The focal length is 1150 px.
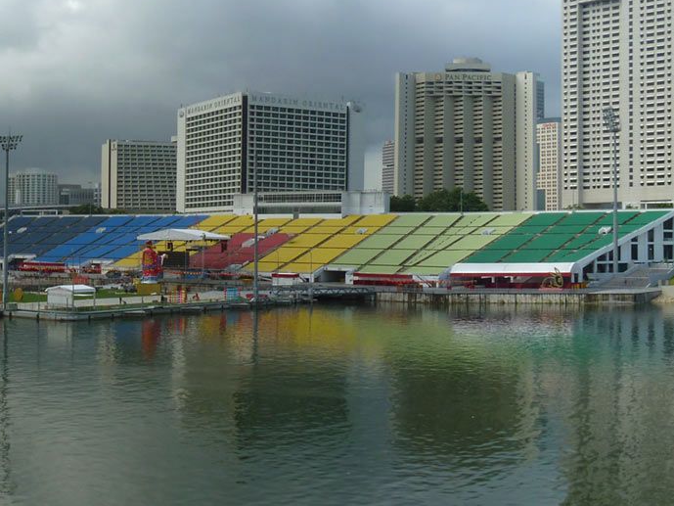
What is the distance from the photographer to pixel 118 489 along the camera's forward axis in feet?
58.1

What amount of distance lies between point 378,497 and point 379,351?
19.5 m

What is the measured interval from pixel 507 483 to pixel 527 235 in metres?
55.9

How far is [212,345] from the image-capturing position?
125ft

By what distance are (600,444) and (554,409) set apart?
392cm

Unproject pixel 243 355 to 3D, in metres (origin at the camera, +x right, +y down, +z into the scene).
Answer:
(-2.79, 3.12, 35.42)

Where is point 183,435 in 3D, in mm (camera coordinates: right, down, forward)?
(-2849, 3431, 22089)

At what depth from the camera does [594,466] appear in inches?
744

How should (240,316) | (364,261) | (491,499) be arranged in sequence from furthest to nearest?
(364,261), (240,316), (491,499)

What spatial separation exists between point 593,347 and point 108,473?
871 inches

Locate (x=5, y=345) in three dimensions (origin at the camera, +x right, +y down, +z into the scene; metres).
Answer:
(-10.69, 2.99, 38.68)

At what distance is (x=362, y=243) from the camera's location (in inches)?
3107

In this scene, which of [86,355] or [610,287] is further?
[610,287]

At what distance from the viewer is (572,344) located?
3860cm

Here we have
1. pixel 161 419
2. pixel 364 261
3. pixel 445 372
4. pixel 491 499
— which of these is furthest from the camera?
pixel 364 261

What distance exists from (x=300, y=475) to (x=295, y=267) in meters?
57.0

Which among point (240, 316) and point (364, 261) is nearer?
point (240, 316)

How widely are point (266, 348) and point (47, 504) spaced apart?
815 inches

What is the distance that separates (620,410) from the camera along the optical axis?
2453 centimetres

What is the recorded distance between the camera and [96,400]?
26476 mm

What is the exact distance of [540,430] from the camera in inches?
875

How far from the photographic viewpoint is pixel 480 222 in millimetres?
78062

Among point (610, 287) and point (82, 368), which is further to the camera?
point (610, 287)
